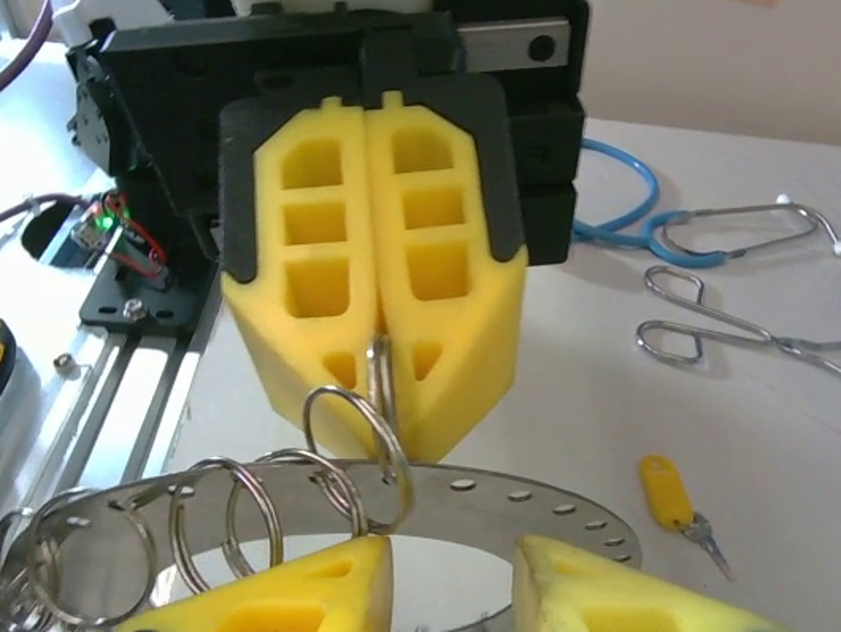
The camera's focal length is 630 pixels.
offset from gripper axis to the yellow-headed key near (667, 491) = 121 mm right / 156 mm down.
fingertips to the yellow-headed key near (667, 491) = 284 mm.
